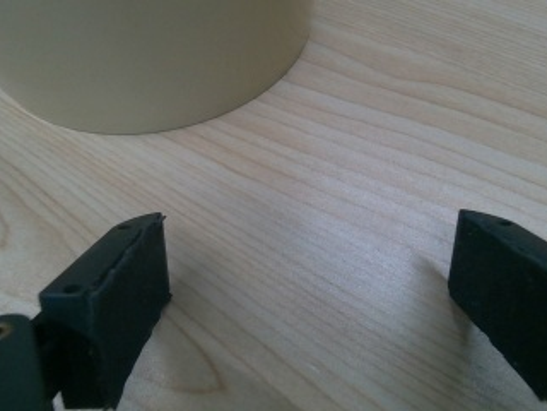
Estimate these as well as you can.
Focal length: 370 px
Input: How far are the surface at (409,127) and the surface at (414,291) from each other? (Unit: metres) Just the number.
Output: 0.058
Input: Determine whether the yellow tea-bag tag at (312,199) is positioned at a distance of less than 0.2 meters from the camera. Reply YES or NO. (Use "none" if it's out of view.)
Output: none
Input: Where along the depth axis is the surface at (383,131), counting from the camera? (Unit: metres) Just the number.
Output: 0.127
